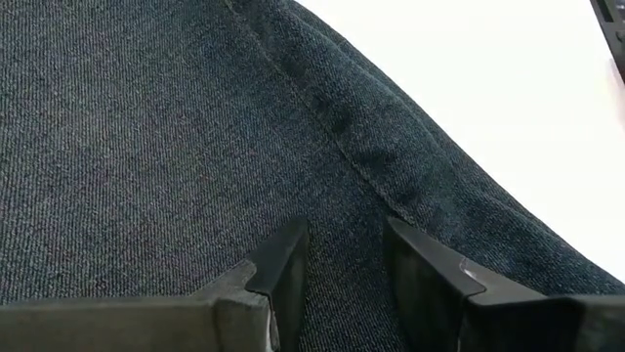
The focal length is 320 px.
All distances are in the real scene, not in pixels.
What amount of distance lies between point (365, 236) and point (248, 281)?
56 millimetres

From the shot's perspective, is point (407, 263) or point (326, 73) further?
point (326, 73)

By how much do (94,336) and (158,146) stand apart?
8.6 centimetres

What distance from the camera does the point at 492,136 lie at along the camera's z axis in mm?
151

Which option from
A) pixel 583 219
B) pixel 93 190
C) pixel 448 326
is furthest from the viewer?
pixel 583 219

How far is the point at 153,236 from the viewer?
100 millimetres

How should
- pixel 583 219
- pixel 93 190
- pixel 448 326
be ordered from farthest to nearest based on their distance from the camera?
pixel 583 219 > pixel 93 190 > pixel 448 326

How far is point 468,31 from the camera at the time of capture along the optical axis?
0.172 meters

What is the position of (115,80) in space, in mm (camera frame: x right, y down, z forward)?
(-75, -37, 118)

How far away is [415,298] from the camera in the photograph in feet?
0.260

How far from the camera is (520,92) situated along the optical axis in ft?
0.534

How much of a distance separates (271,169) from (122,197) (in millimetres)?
50

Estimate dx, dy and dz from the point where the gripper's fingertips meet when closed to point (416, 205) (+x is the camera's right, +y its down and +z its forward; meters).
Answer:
(0.026, -0.009, 0.004)

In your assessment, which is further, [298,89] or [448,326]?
[298,89]

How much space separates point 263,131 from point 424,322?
8.2 centimetres

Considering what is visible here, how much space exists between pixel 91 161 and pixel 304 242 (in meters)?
0.077

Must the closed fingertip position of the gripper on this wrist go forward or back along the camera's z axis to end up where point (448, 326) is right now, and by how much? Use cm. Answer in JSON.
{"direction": "back", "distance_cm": 4.6}

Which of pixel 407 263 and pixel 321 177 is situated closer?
pixel 407 263

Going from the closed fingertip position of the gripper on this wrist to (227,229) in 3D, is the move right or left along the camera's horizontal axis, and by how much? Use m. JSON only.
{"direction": "left", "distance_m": 0.039}

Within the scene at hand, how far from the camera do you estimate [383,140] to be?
11.6cm

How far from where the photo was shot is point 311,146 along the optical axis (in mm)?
119

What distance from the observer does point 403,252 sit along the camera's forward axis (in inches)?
3.35

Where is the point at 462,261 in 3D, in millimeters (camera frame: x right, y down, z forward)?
(34, 19, 72)

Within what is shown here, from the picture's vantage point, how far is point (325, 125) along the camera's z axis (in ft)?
0.401

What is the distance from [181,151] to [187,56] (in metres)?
0.042

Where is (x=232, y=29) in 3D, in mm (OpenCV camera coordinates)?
(-35, -63, 134)

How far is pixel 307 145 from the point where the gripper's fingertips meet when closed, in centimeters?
3.5
